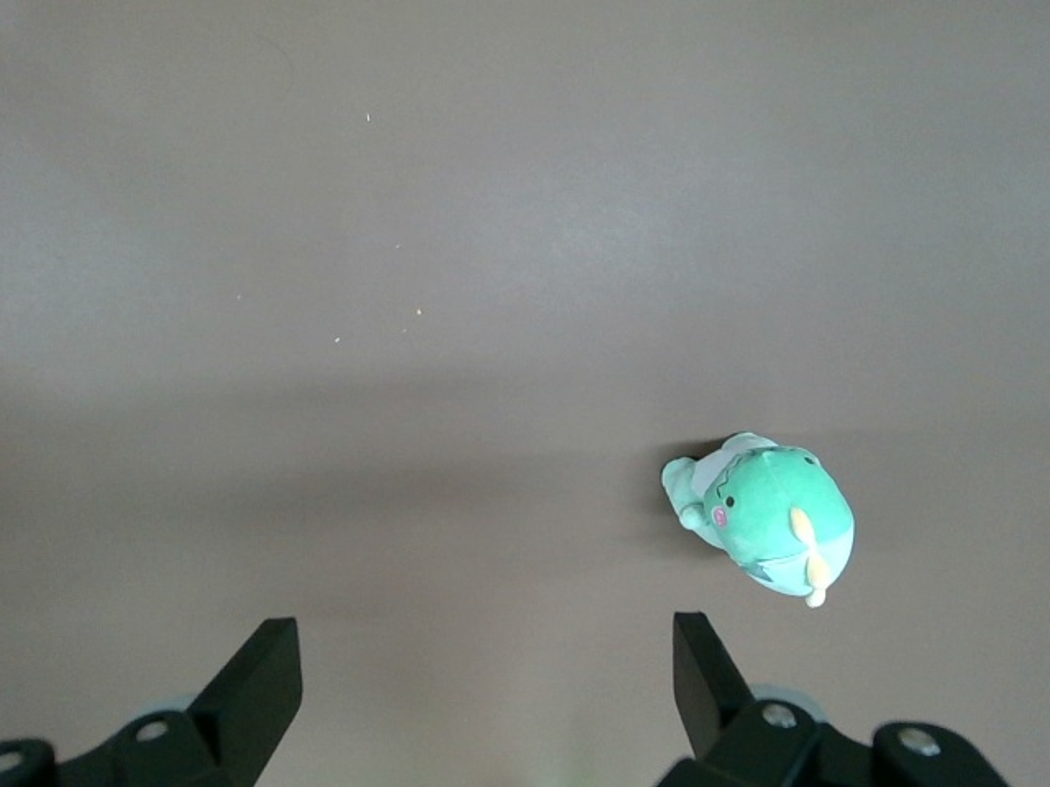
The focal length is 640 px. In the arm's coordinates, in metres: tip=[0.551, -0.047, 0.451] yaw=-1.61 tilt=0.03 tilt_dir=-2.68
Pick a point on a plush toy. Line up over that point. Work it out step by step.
Plush toy: at (760, 499)
Going straight down, the gripper lands at: (506, 391)
Offset right in the picture ≈ 0.185 m
Offset up in the picture ≈ -0.060 m
Picture right, in the arm's axes = (cos(yaw), sin(yaw)) = (cos(-1.61), sin(-1.61)) = (-0.039, -0.999)
Picture up, in the arm's axes = (-sin(yaw), cos(yaw)) = (0.999, -0.039)
Move = offset right · picture right + offset up · picture up = 0.185 · (-0.039, -0.999) + (-0.060) · (0.999, -0.039) = (-0.067, -0.182) m
New position = tip + move = (0.551, -0.047) + (-0.067, -0.182) = (0.484, -0.229) m
Length of the move = √((-0.067)² + (-0.182)²) = 0.194 m
Already lined up (within 0.02 m)? 0.194 ≥ 0.02, so no
